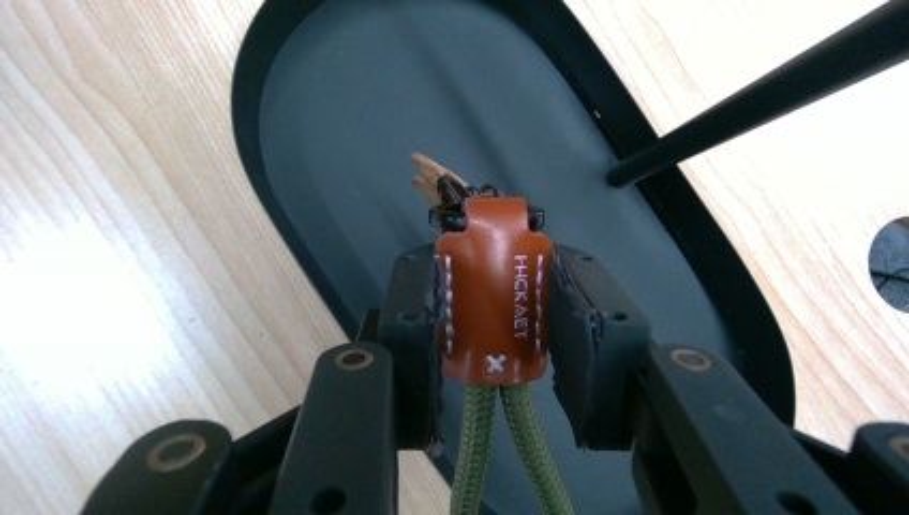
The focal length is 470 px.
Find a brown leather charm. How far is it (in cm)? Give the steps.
Position in the image: (494, 256)
Edges: (494, 198), (494, 383)
Size in pixels = 383 - 198 = 185 px
Actual size: about 3.3 cm
Distance = focal length * actual size / size in pixels = 470 * 3.3 / 185 = 8.4 cm
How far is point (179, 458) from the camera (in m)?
0.054
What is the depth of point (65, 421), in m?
0.203
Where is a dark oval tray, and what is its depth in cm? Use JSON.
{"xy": [474, 82], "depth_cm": 22.3}
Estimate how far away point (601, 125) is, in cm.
22.2
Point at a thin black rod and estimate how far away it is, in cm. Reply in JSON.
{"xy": [869, 48], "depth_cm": 9.4}
